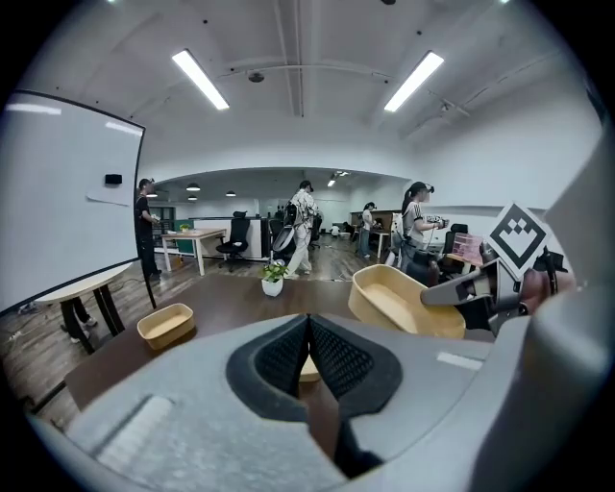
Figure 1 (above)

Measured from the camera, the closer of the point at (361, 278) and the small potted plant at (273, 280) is the point at (361, 278).
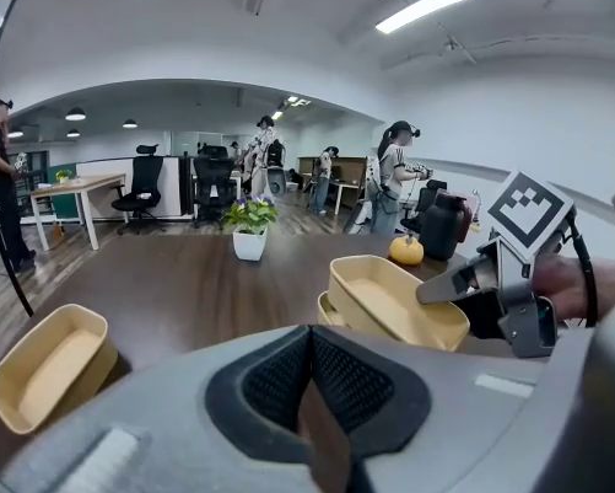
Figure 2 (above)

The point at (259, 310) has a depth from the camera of 0.3 meters.
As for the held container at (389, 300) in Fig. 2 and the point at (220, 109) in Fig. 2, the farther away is the point at (220, 109) in Fig. 2.
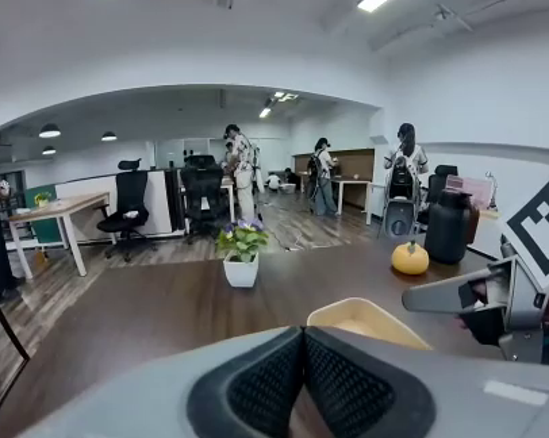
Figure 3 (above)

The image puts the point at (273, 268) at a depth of 0.5 meters.
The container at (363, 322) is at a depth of 0.3 meters.
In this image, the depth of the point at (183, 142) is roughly 4.7 meters.
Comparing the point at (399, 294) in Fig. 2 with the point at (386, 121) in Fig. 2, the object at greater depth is the point at (386, 121) in Fig. 2.
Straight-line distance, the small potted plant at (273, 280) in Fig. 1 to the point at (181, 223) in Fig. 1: 3.9 meters.
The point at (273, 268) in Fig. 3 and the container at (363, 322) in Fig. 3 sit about 0.3 meters from each other.
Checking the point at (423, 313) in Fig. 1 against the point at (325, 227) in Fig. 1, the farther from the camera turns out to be the point at (325, 227) in Fig. 1.
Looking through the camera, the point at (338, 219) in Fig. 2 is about 3.8 meters away.
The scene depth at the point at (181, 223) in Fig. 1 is 2.9 meters.
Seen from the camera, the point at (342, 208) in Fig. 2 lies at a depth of 4.9 meters.
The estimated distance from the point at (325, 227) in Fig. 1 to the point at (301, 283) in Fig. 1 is 5.0 meters.
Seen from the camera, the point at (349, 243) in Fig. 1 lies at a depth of 5.5 meters.
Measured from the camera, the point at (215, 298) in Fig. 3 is 0.4 meters away.
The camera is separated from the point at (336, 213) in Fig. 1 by 5.4 meters.
